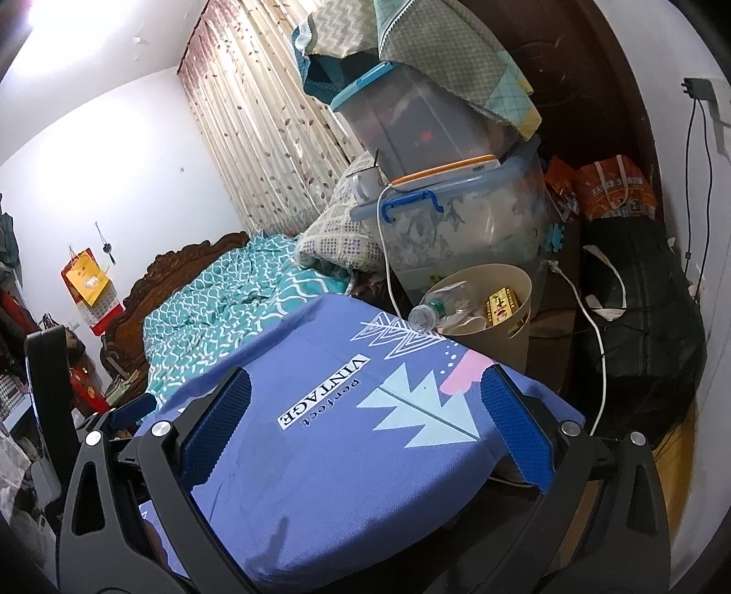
the spot at (x=429, y=250) z-depth ... 65.5 cm
estimated 3D distance, the plastic bottle located at (x=434, y=313) to the spot at (x=272, y=149) ... 180.0 cm
the plastic bottle located at (x=434, y=313) range from camera ... 39.9 cm
the spot at (x=142, y=364) or the spot at (x=209, y=349) farther away ... The spot at (x=142, y=364)
sensor-to-spot at (x=329, y=258) distance ... 85.0 cm
depth reading for the spot at (x=272, y=149) ... 168.4 cm
sensor-to-spot at (x=428, y=176) distance ... 52.6 cm
